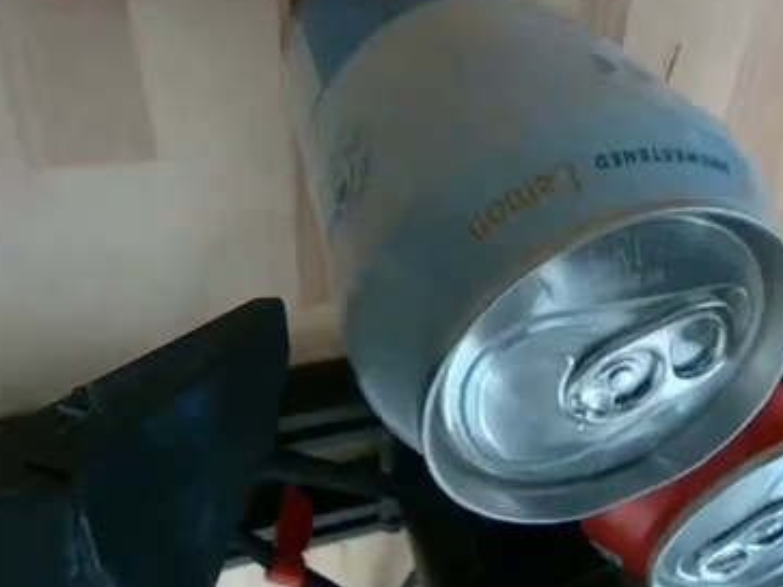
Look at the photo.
Looking at the wrist camera feed, what's the up/down separation between the red can near (758, 531) and the gripper's pointing line? [centimetres]
5.8cm down.
Q: in the end effector's frame, how should the end effector translate to align with the silver can near (507, 240)? [centimetres]
0.8cm left, then 2.8cm up.
Looking at the image, how far left or right of the fingertips is the red can near (758, 531)? [centimetres]
4.6cm right.
How far forward until the jaws are level with the red can near (758, 531)? [centimetres]
About 1.8cm.
